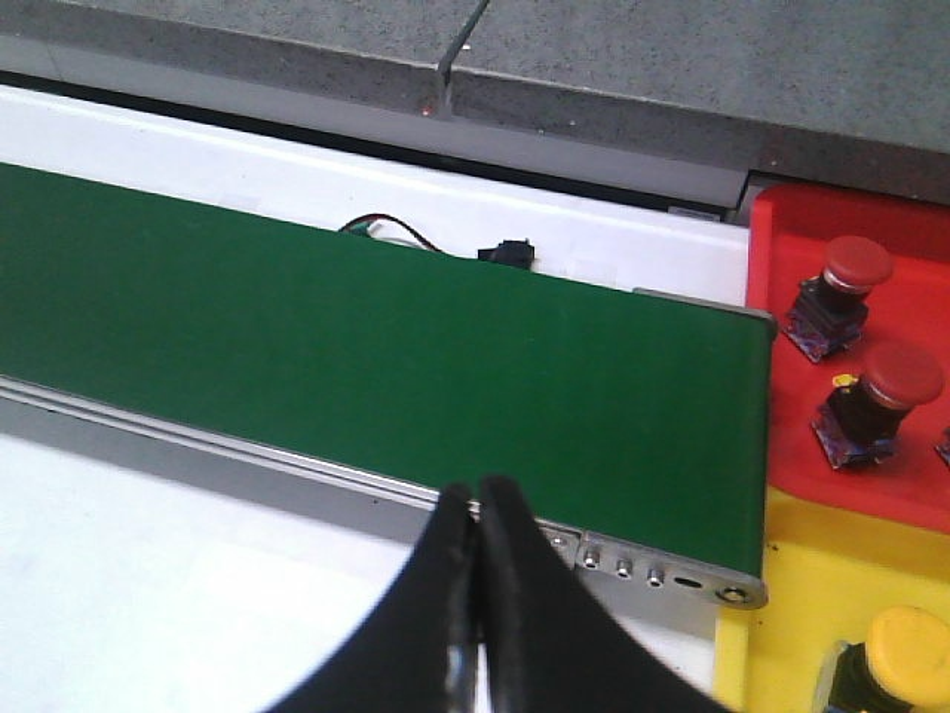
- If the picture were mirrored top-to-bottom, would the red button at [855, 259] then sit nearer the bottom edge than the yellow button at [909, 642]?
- yes
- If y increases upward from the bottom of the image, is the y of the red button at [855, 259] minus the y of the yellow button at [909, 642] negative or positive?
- positive
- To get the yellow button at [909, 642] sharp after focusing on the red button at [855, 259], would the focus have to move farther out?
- no
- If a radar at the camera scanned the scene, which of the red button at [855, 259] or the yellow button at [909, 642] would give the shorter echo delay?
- the yellow button
